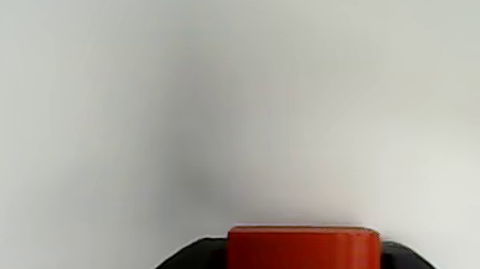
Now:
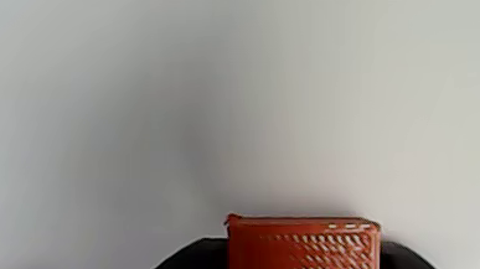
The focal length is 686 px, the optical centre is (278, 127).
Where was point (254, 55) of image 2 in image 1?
[6, 268]
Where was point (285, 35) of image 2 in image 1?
[22, 250]
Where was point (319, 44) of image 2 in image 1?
[45, 256]
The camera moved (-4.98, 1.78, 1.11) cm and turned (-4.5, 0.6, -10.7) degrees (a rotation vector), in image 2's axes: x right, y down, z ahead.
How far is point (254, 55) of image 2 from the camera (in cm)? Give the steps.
In image 1: (6, 268)
Lens distortion: too large to triangulate
Estimated depth: about 10.1 cm
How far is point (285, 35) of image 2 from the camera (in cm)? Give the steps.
In image 1: (22, 250)
Lens distortion: too large to triangulate
Estimated depth: about 10.1 cm
